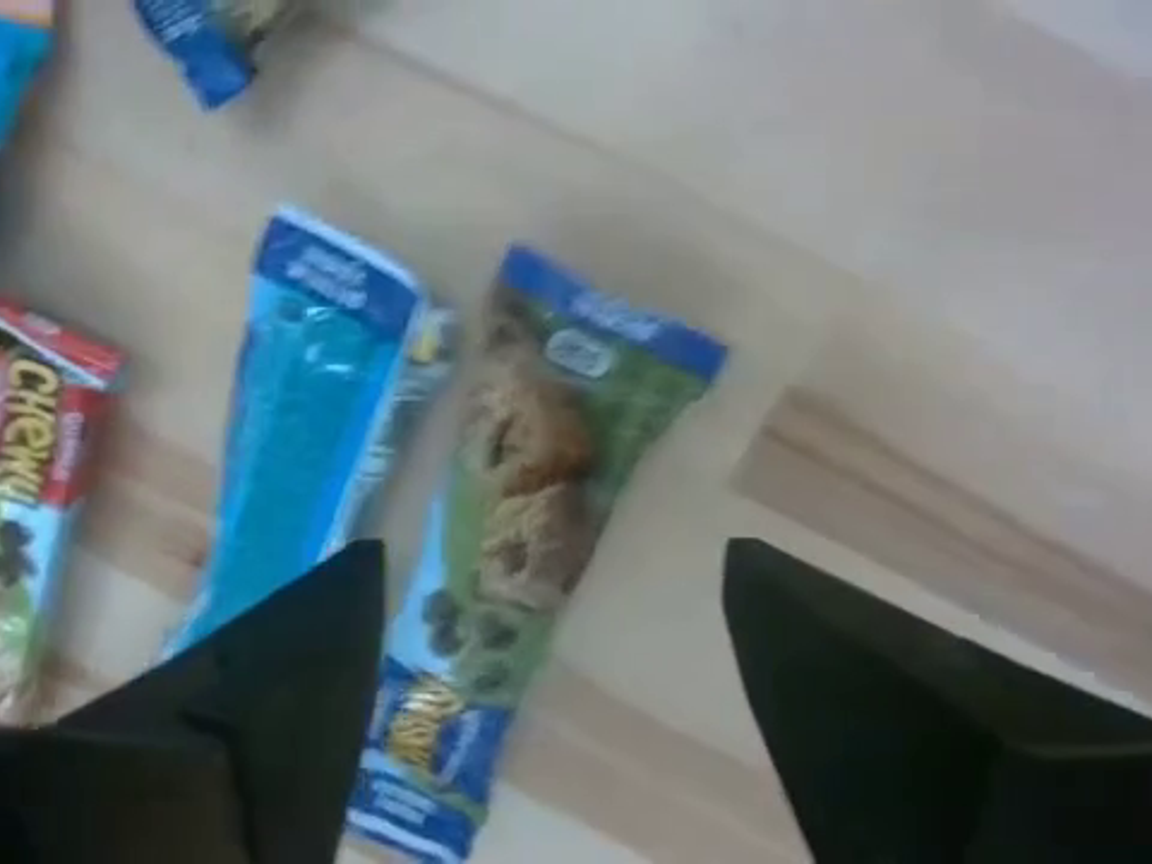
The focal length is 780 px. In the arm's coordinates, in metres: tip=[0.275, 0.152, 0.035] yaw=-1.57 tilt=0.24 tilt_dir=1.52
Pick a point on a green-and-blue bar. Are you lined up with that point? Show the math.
Green-and-blue bar: at (529, 502)
Going straight down, the gripper lands at: (585, 480)
Offset right in the image ~ -0.010 m
Offset up in the image ~ -0.005 m
Image right, in the arm's axes = (cos(yaw), sin(yaw)) = (cos(-1.57), sin(-1.57)) = (0.001, -1.000)
Image up, in the arm's axes = (-sin(yaw), cos(yaw)) = (1.000, 0.001)
Move = offset right * image right + offset up * image up = -0.010 * (0.001, -1.000) + (-0.005) * (1.000, 0.001) = (-0.005, 0.010) m
New position = tip + move = (0.275, 0.152) + (-0.005, 0.010) = (0.270, 0.162) m
Length of the move = sqrt((-0.005)**2 + 0.010**2) = 0.011 m
Lined up (within 0.02 m)? 0.011 < 0.02, so yes
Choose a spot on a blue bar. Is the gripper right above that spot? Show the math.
Blue bar: at (313, 394)
Going straight down, the gripper lands at: (585, 480)
Offset right in the image ~ -0.052 m
Offset up in the image ~ 0.012 m
Image right, in the arm's axes = (cos(yaw), sin(yaw)) = (cos(-1.57), sin(-1.57)) = (0.001, -1.000)
Image up, in the arm's axes = (-sin(yaw), cos(yaw)) = (1.000, 0.001)
Move = offset right * image right + offset up * image up = -0.052 * (0.001, -1.000) + 0.012 * (1.000, 0.001) = (0.012, 0.052) m
New position = tip + move = (0.275, 0.152) + (0.012, 0.052) = (0.287, 0.204) m
Length of the move = sqrt(0.012**2 + 0.052**2) = 0.053 m
Lined up (within 0.02 m)? 0.053 >= 0.02, so no
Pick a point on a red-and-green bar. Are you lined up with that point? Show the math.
Red-and-green bar: at (1, 502)
Going straight down, the gripper lands at: (585, 480)
Offset right in the image ~ -0.127 m
Offset up in the image ~ -0.017 m
Image right, in the arm's axes = (cos(yaw), sin(yaw)) = (cos(-1.57), sin(-1.57)) = (0.001, -1.000)
Image up, in the arm's axes = (-sin(yaw), cos(yaw)) = (1.000, 0.001)
Move = offset right * image right + offset up * image up = -0.127 * (0.001, -1.000) + (-0.017) * (1.000, 0.001) = (-0.017, 0.127) m
New position = tip + move = (0.275, 0.152) + (-0.017, 0.127) = (0.258, 0.279) m
Length of the move = sqrt((-0.017)**2 + 0.127**2) = 0.128 m
Lined up (within 0.02 m)? 0.128 >= 0.02, so no
